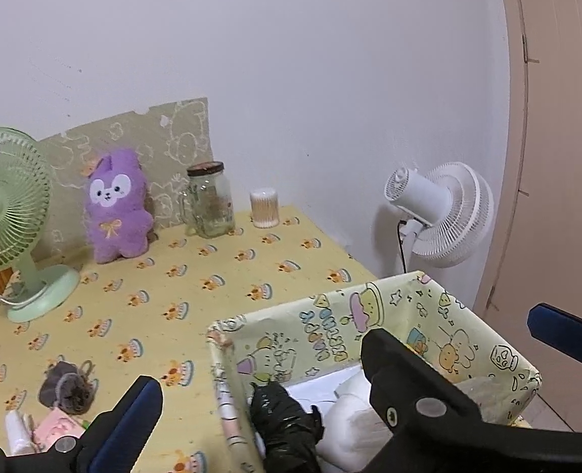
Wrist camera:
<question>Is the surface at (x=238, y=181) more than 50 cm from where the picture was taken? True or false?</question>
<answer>true</answer>
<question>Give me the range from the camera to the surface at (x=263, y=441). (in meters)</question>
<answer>about 0.175 m</answer>
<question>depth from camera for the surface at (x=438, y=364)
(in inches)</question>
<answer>about 9.2 in</answer>
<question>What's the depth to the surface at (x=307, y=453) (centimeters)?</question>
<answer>about 15.9 cm</answer>
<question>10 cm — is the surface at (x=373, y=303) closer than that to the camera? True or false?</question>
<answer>false</answer>
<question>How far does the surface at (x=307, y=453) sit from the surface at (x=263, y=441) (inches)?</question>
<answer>about 1.3 in</answer>
